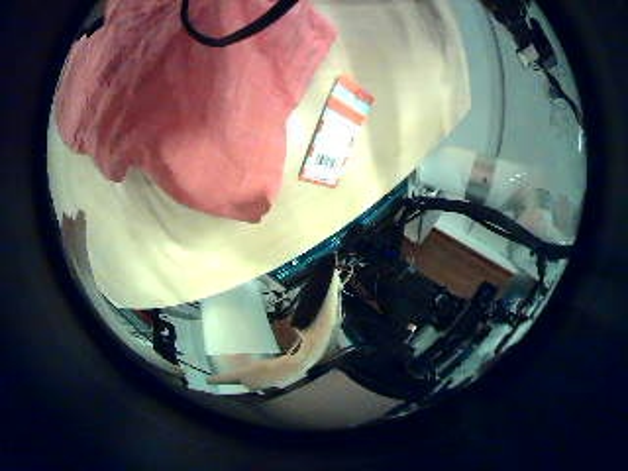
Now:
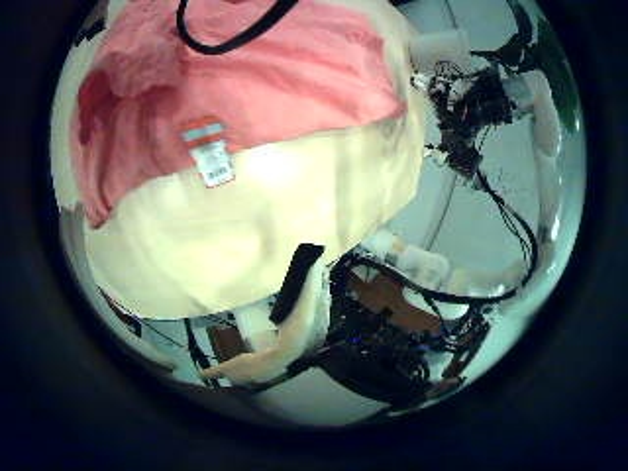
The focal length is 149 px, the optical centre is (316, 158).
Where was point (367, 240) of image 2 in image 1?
[429, 163]
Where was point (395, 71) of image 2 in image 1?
out of view
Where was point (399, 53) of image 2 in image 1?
out of view
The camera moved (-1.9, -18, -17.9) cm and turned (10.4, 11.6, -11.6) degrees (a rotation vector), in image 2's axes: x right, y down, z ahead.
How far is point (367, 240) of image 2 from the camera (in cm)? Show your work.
In image 1: (429, 163)
Lens distortion: too large to triangulate
Depth: about 46.2 cm
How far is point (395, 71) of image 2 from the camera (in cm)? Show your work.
In image 1: out of view, so can't triangulate
Depth: about 34.7 cm
